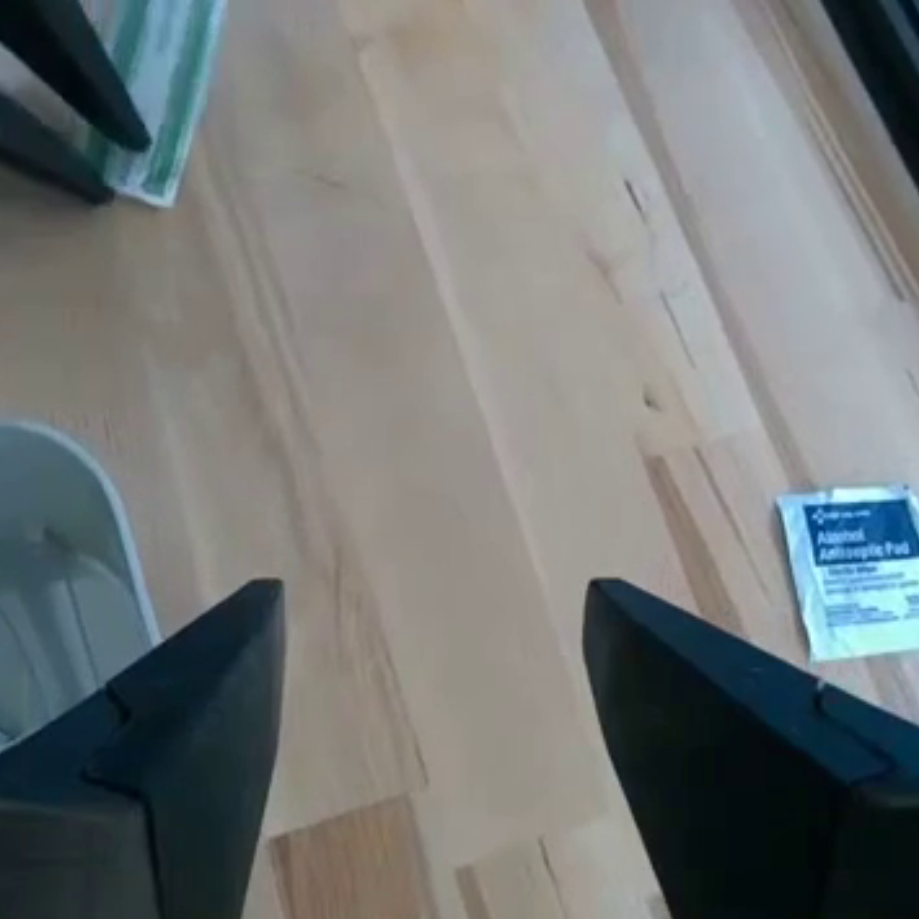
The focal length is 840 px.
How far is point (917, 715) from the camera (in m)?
0.24
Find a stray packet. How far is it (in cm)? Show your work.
Pixel: (865, 568)
Edges: (850, 489), (885, 651)
Size in pixels = sqrt((885 - 850)^2 + (651 - 489)^2) = 166 px
Actual size: about 4.9 cm
Depth = focal length * actual size / size in pixels = 840 * 4.9 / 166 = 24.8 cm
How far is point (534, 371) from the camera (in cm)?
25.7
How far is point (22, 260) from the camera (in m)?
0.24
